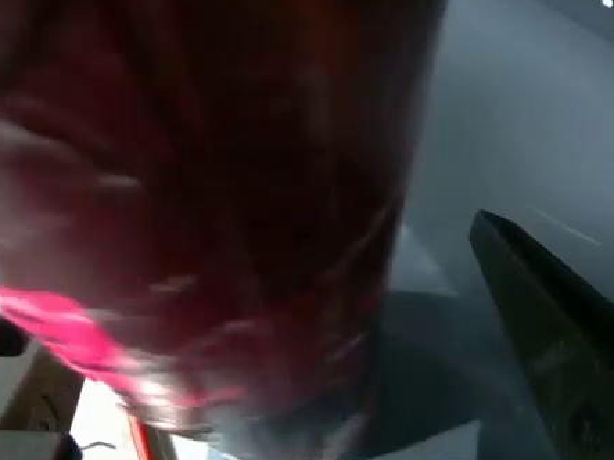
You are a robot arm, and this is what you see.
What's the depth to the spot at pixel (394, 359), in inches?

about 7.1 in

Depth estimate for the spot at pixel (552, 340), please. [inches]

about 3.5 in

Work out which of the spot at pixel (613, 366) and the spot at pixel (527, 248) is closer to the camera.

the spot at pixel (613, 366)

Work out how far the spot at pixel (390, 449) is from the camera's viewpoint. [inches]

about 6.3 in

